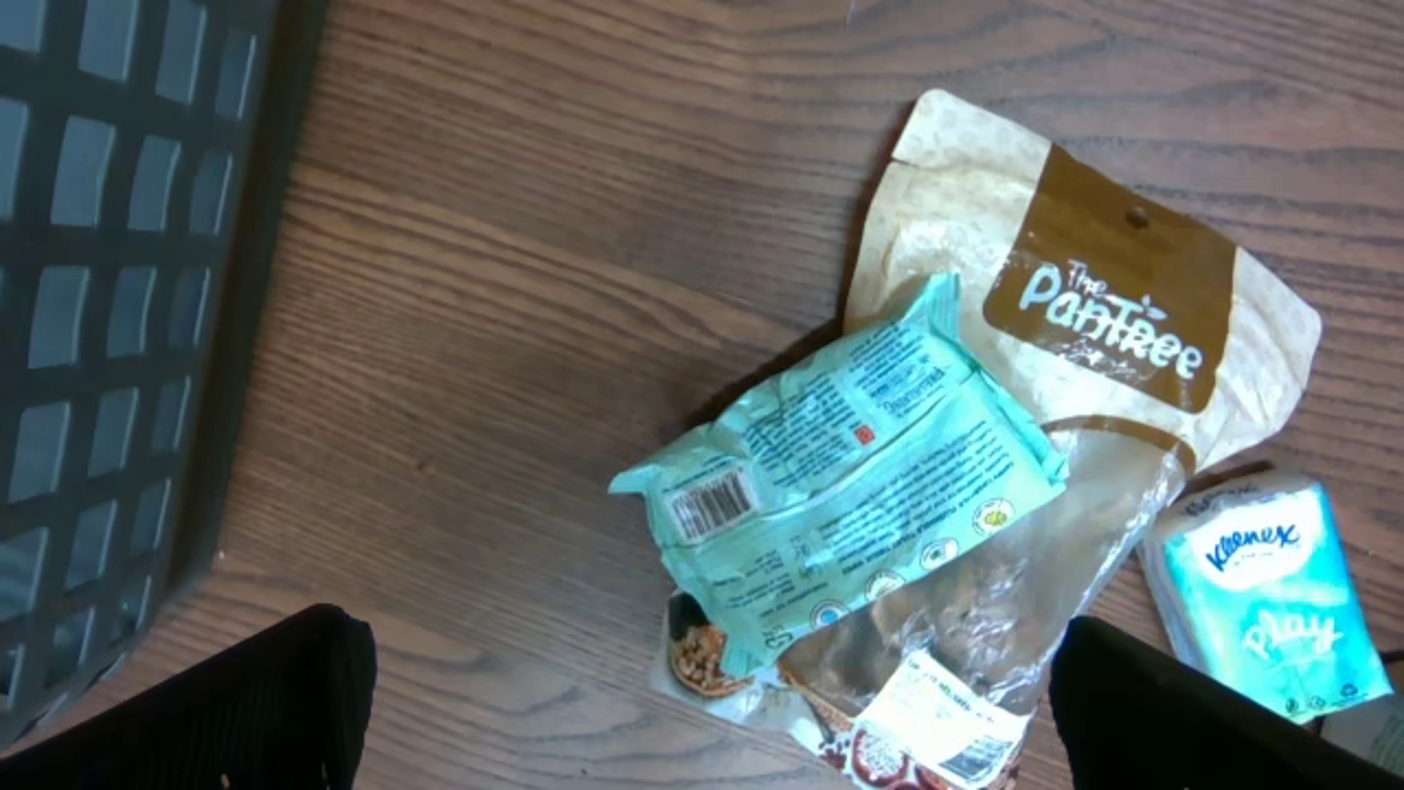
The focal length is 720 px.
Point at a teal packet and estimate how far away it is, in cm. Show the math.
Position in the image: (874, 459)
Edge pixels: (679, 582), (996, 385)
Size in the image = √((996 − 679)² + (582 − 385)²) = 373 px
Physical size ≈ 11.4 cm
Distance = focal length × physical size / size in the image = 720 × 11.4 / 373 = 22.0 cm
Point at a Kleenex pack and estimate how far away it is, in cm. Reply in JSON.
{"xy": [1240, 549], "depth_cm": 22.1}
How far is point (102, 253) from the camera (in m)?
0.18
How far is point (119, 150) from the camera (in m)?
0.18
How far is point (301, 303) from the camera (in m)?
0.28
